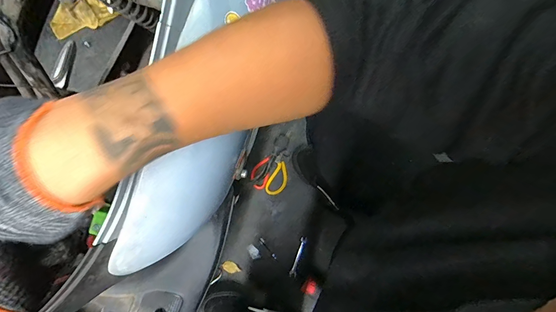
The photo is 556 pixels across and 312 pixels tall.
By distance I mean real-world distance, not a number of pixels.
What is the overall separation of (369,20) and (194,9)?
17.1 cm

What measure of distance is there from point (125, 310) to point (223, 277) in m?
0.35

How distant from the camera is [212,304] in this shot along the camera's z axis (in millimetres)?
826

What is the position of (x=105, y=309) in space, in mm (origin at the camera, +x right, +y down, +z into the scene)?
(-319, 285, 565)

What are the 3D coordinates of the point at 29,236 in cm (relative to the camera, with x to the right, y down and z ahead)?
(-16.3, 5.3, 20.1)

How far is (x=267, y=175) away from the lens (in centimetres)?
93.8

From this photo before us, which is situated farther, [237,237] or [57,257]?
[237,237]

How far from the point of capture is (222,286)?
873 millimetres

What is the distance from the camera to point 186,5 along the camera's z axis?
0.951 ft

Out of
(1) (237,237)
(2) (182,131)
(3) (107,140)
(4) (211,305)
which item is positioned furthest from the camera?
(1) (237,237)

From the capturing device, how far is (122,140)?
178 millimetres

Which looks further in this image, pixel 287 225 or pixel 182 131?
pixel 287 225

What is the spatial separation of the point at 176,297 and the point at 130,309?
0.09 metres

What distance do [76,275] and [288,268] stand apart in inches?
26.40

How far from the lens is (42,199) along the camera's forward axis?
179mm

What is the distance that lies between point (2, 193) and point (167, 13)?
0.18 m

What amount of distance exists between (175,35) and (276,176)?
2.257 feet

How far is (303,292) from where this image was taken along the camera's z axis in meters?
0.86

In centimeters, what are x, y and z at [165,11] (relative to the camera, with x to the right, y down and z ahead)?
(-9.8, -12.5, 26.5)

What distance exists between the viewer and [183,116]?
19.3 centimetres

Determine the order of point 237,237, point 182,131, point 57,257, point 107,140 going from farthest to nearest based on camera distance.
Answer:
point 237,237
point 57,257
point 182,131
point 107,140

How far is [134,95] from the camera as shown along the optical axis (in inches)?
7.30
